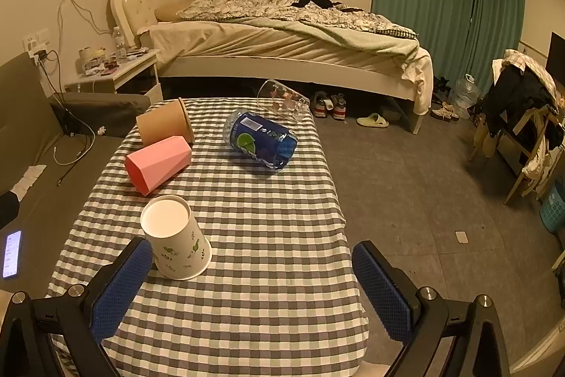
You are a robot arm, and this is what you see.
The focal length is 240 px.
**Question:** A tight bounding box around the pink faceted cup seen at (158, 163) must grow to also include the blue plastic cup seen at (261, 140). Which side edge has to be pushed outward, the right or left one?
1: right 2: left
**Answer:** 1: right

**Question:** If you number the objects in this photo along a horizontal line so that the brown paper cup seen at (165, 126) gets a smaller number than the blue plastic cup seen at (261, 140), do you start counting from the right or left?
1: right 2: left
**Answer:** 2: left

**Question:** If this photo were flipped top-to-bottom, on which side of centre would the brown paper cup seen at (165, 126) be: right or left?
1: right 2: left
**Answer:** 2: left

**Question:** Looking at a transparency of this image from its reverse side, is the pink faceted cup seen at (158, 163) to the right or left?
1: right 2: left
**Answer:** 1: right

